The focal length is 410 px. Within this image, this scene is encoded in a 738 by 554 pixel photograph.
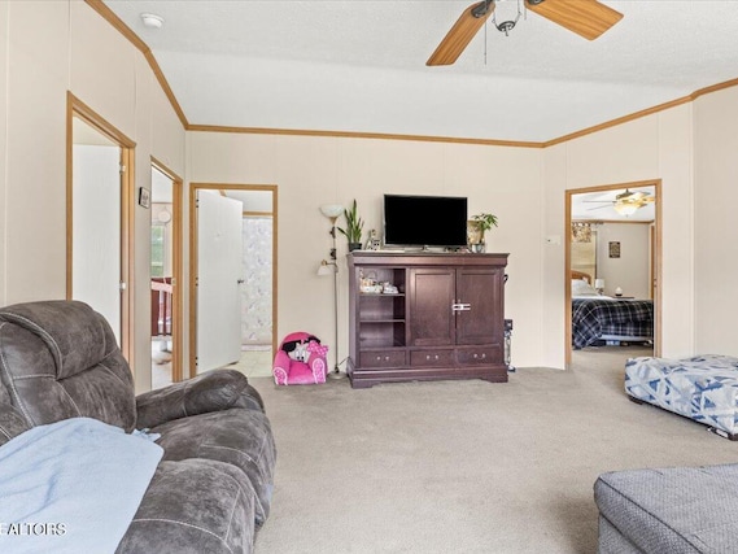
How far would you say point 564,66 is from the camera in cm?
309

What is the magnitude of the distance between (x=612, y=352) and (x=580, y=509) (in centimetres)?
451

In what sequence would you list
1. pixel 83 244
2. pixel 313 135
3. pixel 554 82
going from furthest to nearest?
pixel 313 135 > pixel 554 82 > pixel 83 244

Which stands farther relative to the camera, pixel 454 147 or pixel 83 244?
pixel 454 147

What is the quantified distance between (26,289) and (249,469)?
1.22 metres

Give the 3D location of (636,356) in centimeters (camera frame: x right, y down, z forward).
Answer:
(353, 105, 547)

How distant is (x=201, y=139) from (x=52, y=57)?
96.4 inches

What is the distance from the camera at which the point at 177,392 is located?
1.90 m

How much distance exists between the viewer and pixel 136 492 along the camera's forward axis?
3.38ft

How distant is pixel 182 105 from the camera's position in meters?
3.70

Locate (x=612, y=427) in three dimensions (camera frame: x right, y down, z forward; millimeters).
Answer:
(1723, 1064, 2922)

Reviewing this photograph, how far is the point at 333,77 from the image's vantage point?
10.5 feet

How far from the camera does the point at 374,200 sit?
4501 millimetres

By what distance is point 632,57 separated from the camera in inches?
117

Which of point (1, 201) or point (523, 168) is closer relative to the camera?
point (1, 201)

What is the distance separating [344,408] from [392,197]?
85.7 inches

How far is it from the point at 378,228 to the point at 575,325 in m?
3.49

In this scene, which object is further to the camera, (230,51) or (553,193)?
(553,193)

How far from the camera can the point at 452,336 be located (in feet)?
13.3

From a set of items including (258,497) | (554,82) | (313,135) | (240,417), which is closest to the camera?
(258,497)

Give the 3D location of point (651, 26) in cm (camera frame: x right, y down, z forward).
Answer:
(176, -155, 257)

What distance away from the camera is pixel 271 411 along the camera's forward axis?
3.22 metres

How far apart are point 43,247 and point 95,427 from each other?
99 centimetres
